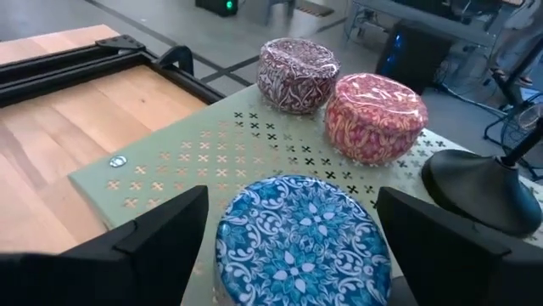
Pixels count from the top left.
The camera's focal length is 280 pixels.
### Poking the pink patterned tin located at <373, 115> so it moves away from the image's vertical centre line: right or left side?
left

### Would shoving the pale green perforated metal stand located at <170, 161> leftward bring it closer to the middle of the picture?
no

